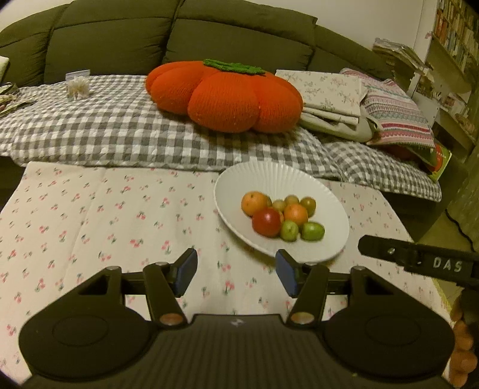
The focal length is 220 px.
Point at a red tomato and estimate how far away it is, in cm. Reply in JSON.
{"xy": [266, 220], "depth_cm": 28.3}
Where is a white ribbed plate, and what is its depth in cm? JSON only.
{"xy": [277, 180], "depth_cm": 39.4}
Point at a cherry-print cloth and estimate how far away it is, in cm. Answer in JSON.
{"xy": [70, 222], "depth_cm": 25.5}
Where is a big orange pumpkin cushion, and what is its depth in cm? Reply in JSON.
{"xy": [227, 97], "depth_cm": 35.8}
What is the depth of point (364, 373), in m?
0.034
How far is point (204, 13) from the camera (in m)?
0.650
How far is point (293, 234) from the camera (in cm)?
28.7
